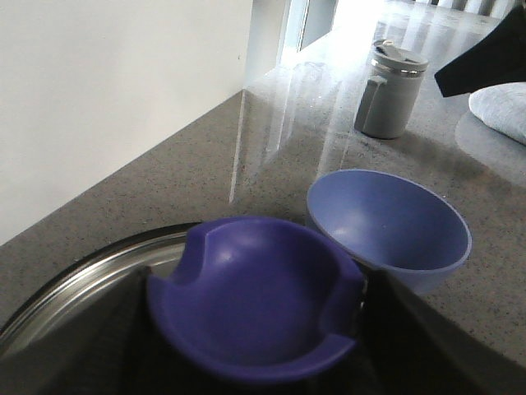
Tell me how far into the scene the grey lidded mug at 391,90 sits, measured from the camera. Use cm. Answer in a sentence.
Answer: Seen from the camera, the grey lidded mug at 391,90 lies at a depth of 61.1 cm.
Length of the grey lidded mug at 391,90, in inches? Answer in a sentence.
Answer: The longest side of the grey lidded mug at 391,90 is approximately 5.6 in.
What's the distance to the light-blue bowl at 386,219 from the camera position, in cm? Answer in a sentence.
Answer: The light-blue bowl at 386,219 is at a depth of 44.3 cm.
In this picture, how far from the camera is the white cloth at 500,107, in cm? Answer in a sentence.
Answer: In camera coordinates, the white cloth at 500,107 has a depth of 71.9 cm.
